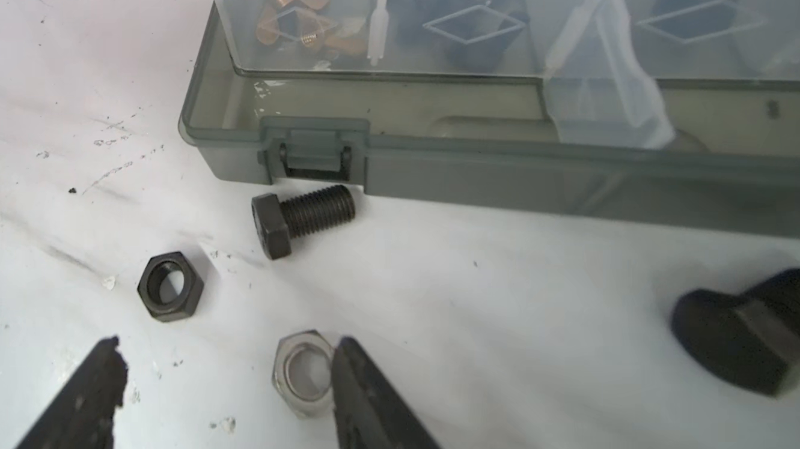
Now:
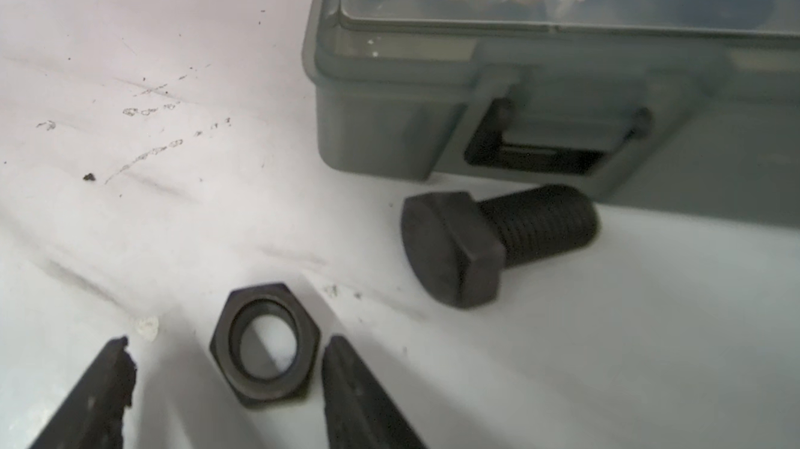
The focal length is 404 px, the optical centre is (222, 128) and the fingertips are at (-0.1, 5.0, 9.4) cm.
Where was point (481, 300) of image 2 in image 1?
[282, 255]
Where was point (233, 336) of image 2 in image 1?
[151, 283]
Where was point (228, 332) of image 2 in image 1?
[147, 281]
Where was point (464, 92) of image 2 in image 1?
[259, 145]
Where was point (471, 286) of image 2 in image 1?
[273, 248]
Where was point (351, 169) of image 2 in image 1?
[230, 179]
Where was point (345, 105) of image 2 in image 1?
[205, 151]
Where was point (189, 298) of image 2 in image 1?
[132, 263]
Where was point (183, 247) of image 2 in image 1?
[130, 233]
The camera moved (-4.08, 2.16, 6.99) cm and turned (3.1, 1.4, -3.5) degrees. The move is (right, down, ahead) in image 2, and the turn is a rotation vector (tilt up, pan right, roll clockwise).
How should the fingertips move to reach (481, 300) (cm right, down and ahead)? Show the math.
Same point in image 1: (282, 255)
Lens distortion: small
Without the rotation = (282, 255) rotated by (-3.1, -1.4, 3.5) degrees = (264, 282)
Parallax in x = 264 - 481 = -217 px
Pixels from centre = 264 - 222 = 42 px
Depth = (focal length * move right - pixels from centre * move ahead) / parallax = (404 * (-4.08) - 42 * 6.99) / (-217) = (-1648.32 - 293.58) / (-217) = -1941.9 / (-217) = 8.9 cm
Right of the camera ~ 5.7 cm
Down from the camera ~ 3.6 cm
Offset = (right, down, depth) - fingertips = (5.7, 3.6, 8.9) - (-0.1, 5.0, 9.4) = (5.8, -1.4, -0.5) cm
Between the fingers? no
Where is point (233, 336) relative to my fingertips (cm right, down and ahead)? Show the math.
Same point in image 1: (151, 283)
Lens distortion: small
Without the rotation = (151, 283) rotated by (-3.1, -1.4, 3.5) degrees = (129, 304)
Parallax in x = 129 - 233 = -104 px
Pixels from centre = 129 - 222 = -93 px
Depth = (focal length * move right - pixels from centre * move ahead) / parallax = (404 * (-4.08) - (-93) * 6.99) / (-104) = (-1648.32 - (-650.07)) / (-104) = -998.25 / (-104) = 9.6 cm
Right of the camera ~ 0.3 cm
Down from the camera ~ 4.7 cm
Offset = (right, down, depth) - fingertips = (0.3, 4.7, 9.6) - (-0.1, 5.0, 9.4) = (0.4, -0.3, 0.2) cm
Between the fingers? yes
